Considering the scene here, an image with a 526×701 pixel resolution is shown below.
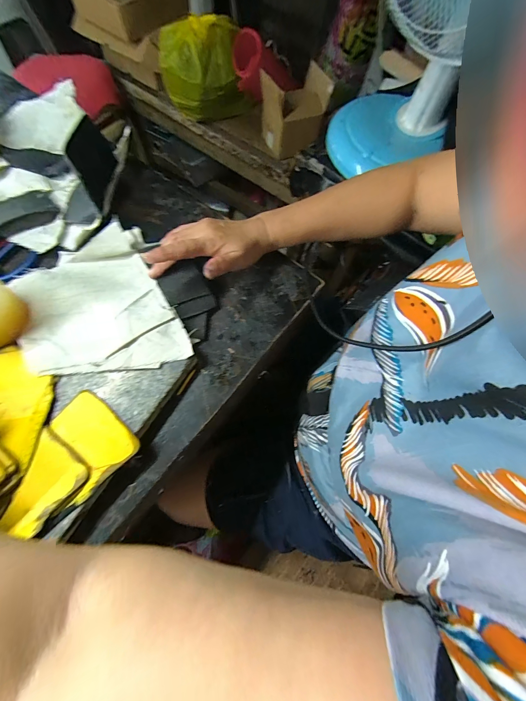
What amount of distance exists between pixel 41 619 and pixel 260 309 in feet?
1.02

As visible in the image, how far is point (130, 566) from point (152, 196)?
1.519 feet

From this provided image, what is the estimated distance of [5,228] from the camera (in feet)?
1.23

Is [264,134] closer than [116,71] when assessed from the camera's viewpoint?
Yes

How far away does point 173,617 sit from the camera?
11.7 cm

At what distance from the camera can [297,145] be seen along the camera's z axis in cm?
81.1

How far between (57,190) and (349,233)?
1.433 feet

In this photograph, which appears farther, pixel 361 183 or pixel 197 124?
pixel 197 124

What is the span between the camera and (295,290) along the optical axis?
37.6cm

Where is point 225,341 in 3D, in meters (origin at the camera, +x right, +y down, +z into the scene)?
(-0.046, -0.011, 0.347)

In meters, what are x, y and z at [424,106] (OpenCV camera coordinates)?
(0.317, -0.478, 0.545)

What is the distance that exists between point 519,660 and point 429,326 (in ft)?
0.68

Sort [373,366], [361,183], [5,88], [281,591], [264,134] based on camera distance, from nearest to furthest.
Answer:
[281,591]
[373,366]
[361,183]
[5,88]
[264,134]

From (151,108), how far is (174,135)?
112mm

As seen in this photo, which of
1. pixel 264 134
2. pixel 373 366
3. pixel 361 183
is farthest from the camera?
pixel 264 134

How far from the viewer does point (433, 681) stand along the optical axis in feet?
0.26

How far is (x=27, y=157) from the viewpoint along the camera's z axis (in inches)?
16.94

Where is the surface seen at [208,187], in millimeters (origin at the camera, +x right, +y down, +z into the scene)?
(-227, -685, 1168)

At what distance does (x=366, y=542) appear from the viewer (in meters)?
0.23

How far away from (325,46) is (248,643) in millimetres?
2183

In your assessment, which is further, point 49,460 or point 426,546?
point 49,460

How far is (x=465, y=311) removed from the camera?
8.45 inches

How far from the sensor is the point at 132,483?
0.29 m
